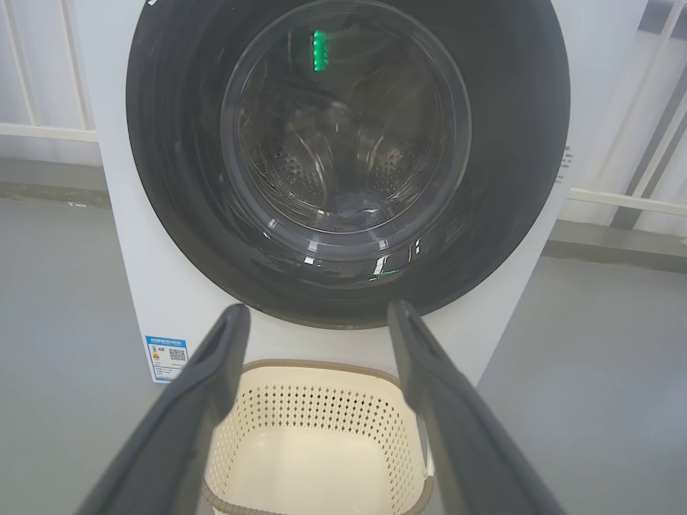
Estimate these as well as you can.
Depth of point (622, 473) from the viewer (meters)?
0.582 meters
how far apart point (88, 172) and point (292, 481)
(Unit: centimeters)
114.4 centimeters
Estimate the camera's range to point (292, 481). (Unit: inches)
20.3 inches
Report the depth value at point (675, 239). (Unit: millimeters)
1424 millimeters
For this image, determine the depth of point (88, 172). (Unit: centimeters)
109.2 centimeters
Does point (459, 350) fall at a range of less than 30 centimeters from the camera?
no
